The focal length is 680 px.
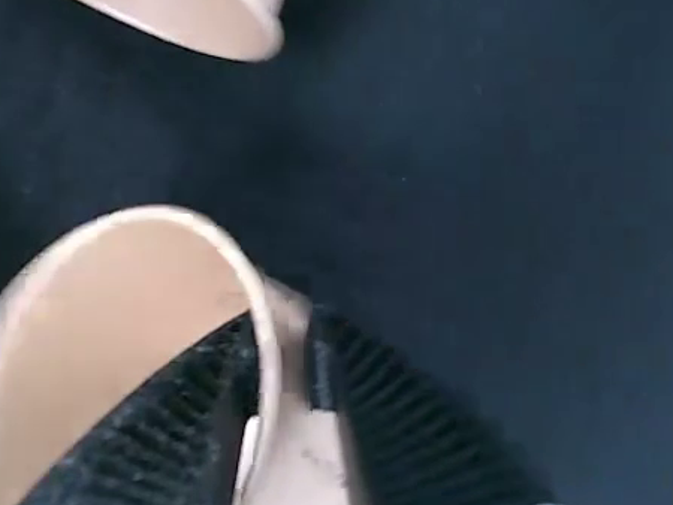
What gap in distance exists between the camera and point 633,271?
0.230 metres

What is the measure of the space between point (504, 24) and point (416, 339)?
0.325 feet

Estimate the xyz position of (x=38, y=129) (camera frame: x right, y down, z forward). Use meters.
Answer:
(-0.075, -0.031, 0.170)

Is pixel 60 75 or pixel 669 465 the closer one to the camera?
pixel 60 75

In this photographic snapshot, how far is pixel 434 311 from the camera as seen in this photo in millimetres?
217

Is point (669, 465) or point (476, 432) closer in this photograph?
point (476, 432)

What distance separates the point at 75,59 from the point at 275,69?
0.166 feet

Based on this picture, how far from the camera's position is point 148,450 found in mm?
98

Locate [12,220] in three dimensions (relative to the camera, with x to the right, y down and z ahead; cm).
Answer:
(-8.4, -0.8, 17.5)

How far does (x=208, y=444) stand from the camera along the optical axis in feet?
0.326

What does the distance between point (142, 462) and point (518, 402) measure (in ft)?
0.551

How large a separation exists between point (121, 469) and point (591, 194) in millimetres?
171

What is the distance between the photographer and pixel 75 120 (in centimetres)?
17.2

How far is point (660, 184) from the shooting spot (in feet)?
0.729

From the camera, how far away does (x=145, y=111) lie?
176 mm

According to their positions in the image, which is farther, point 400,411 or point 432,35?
point 432,35

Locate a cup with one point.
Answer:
(99, 341)

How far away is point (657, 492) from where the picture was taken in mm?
263
